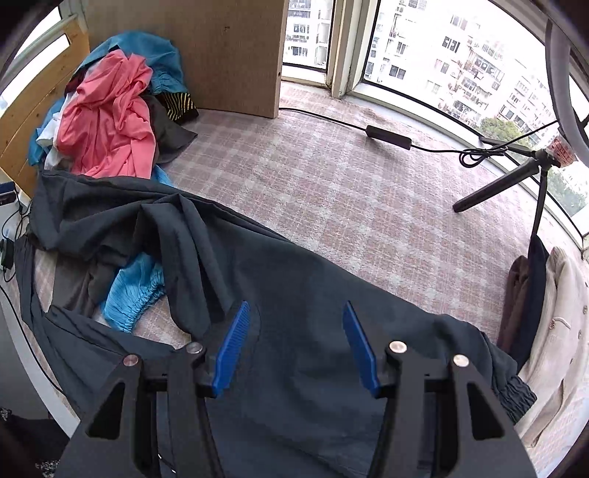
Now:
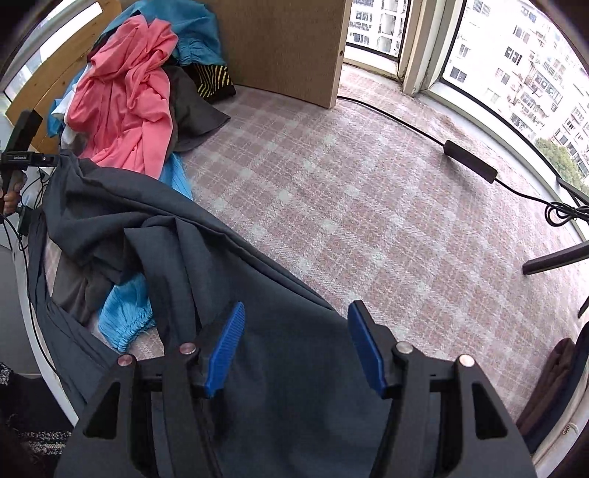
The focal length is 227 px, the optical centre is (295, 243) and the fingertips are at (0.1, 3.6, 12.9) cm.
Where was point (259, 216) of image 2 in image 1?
[232, 199]
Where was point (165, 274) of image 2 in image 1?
[176, 235]
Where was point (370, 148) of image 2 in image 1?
[308, 142]
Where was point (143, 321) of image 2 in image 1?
[148, 296]
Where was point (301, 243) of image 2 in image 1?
[266, 212]
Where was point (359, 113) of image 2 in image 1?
[297, 118]
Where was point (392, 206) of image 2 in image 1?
[329, 177]
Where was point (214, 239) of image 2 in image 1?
[206, 212]
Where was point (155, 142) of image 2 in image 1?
[142, 155]
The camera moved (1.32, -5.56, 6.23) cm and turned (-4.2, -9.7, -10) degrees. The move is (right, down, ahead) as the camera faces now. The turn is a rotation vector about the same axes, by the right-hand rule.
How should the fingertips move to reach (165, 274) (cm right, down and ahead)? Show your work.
Match in image 1: (176, 235)
Lens distortion: too large to triangulate
Depth by eye ≈ 13.9 cm
Right of the camera ≈ -9.1 cm
Down from the camera ≈ 2.2 cm
From the fingertips = (right, down, depth) - fingertips = (-9.1, 2.2, 13.9) - (0.1, 3.6, 12.9) = (-9.2, -1.4, 1.0) cm
Would the fingertips close on that exact spot? no
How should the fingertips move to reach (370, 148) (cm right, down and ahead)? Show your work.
Match in image 1: (308, 142)
Lens distortion: large, but it mostly cancels out here
Corrected for the turn = (308, 142) rotated by (4.2, 9.7, 10) degrees = (369, 125)
Disparity in y = 125 - 148 = -23 px
Pixels from centre = 125 - 243 = -118 px
Depth = (focal length × move down - pixels from centre × move ahead) / disparity = (227 × (-5.56) - (-118) × 6.23) / (-23) = (-1262.12 - (-735.14)) / (-23) = -526.98 / (-23) = 22.9 cm
Right of the camera ≈ 8.5 cm
Down from the camera ≈ -10.7 cm
From the fingertips = (right, down, depth) - fingertips = (8.5, -10.7, 22.9) - (0.1, 3.6, 12.9) = (8.4, -14.3, 10.0) cm
Would the fingertips close on that exact spot? no
